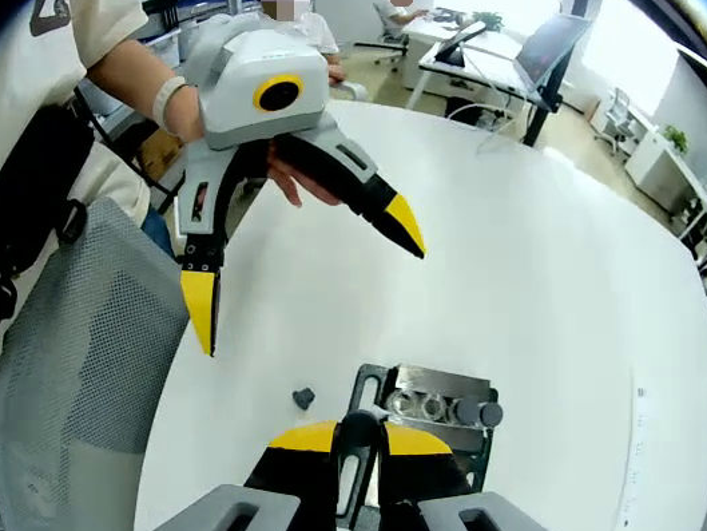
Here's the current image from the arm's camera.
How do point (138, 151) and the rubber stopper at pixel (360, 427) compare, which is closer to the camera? The rubber stopper at pixel (360, 427).
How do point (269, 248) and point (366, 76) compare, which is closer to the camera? Point (269, 248).
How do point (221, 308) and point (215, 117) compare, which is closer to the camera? Point (215, 117).
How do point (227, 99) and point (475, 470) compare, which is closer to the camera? Point (227, 99).
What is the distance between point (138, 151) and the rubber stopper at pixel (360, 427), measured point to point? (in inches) Approx. 64.8 inches.
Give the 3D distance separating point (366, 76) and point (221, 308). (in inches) Approx. 125.2 inches.
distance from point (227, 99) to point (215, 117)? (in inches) Approx. 0.5 inches.
